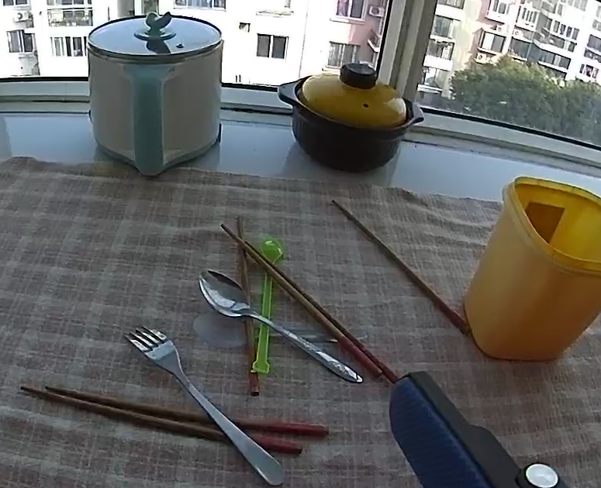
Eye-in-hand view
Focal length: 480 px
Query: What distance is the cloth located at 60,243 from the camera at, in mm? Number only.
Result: 438
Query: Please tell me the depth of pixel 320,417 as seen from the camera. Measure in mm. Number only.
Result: 357
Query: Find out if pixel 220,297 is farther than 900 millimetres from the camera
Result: no
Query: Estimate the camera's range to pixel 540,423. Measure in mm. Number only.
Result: 383
